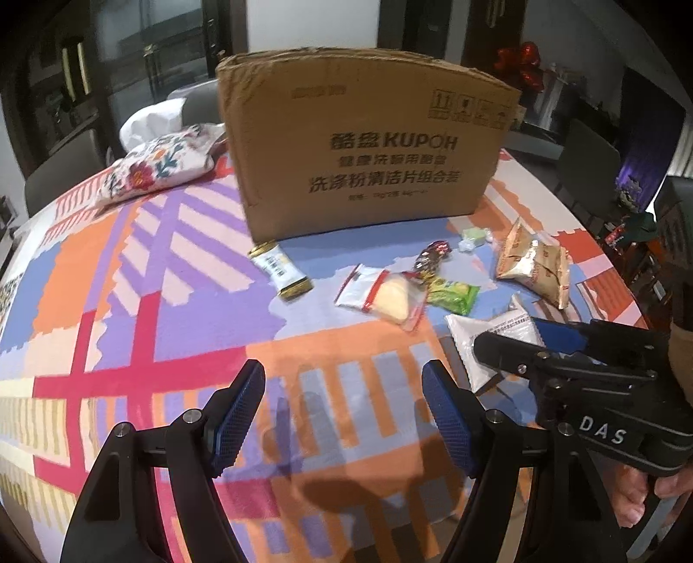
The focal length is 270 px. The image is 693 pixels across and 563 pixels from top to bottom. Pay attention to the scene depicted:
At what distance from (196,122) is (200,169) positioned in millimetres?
337

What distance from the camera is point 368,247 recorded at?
0.22 m

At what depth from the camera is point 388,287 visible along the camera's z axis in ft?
0.61

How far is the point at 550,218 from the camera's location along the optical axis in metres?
0.28

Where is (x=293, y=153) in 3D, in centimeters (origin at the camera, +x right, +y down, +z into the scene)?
(-3.3, -9.3, 15.8)

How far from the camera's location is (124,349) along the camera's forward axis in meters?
0.16

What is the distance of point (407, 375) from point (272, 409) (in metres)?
0.09

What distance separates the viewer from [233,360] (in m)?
0.16

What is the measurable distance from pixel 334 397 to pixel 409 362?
54 millimetres

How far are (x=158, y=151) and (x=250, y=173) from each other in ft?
0.74

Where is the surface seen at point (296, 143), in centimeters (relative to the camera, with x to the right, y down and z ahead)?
(-3.0, -9.8, 15.2)

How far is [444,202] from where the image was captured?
9.24 inches

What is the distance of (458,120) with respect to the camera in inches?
6.21

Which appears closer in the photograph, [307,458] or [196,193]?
[307,458]

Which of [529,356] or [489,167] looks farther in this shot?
[489,167]

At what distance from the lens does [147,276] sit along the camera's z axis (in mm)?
200

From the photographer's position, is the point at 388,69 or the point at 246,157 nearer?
the point at 388,69
